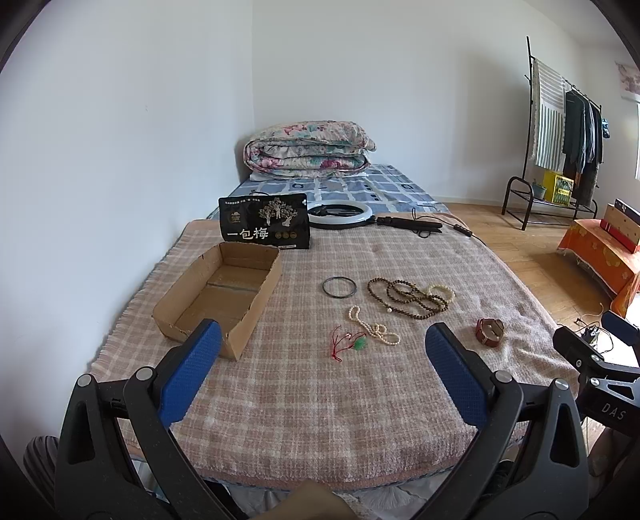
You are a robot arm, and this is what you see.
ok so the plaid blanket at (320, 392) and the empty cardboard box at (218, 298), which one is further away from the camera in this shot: From the camera's viewpoint, the farther of the plaid blanket at (320, 392) and the empty cardboard box at (218, 298) is the empty cardboard box.
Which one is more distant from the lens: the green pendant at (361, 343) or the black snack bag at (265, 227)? Between the green pendant at (361, 343) and the black snack bag at (265, 227), the one lying at greater depth is the black snack bag.
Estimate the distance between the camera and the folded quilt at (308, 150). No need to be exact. The folded quilt at (308, 150) is at a depth of 1.30 m.
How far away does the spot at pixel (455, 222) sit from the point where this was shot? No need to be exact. The z-distance from the camera to the spot at pixel (455, 222) is 0.79 m.
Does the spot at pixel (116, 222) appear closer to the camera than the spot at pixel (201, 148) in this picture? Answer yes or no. yes
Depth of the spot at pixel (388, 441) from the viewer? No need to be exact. The spot at pixel (388, 441) is at a depth of 0.23 m.
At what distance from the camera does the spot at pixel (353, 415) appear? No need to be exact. The camera sees the spot at pixel (353, 415) at a depth of 0.27 m.
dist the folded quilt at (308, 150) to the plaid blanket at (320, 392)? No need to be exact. The direct distance between the folded quilt at (308, 150) and the plaid blanket at (320, 392) works out to 1.25 m.
